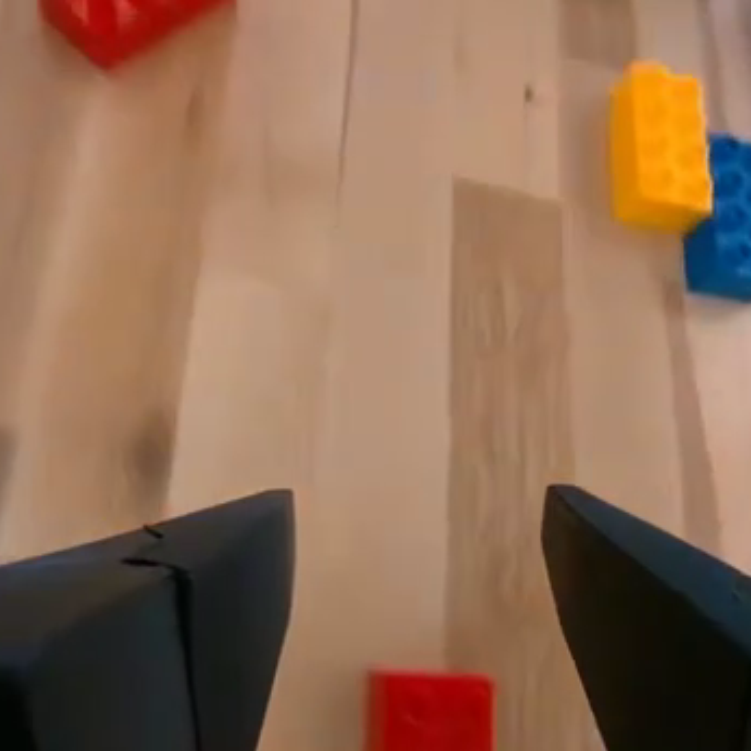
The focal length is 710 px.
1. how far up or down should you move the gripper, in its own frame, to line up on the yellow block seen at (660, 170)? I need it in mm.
up 46 millimeters
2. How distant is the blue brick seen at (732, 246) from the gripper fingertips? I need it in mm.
roughly 221 millimeters
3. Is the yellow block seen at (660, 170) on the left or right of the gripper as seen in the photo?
right
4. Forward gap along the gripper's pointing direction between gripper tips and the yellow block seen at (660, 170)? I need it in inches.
roughly 7.4 inches
